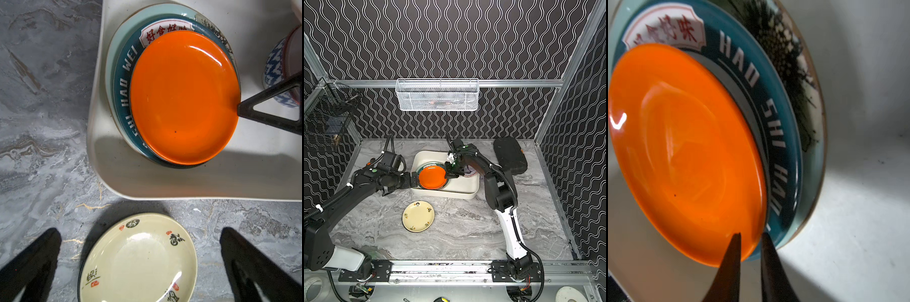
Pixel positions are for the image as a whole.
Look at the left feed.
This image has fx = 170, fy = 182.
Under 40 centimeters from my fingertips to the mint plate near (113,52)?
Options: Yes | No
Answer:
Yes
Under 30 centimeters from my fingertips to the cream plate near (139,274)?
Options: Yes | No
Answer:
Yes
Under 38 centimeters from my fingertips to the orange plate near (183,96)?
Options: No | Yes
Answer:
Yes
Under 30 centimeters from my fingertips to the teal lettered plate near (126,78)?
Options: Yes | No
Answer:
Yes
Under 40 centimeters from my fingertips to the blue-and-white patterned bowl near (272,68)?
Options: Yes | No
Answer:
Yes
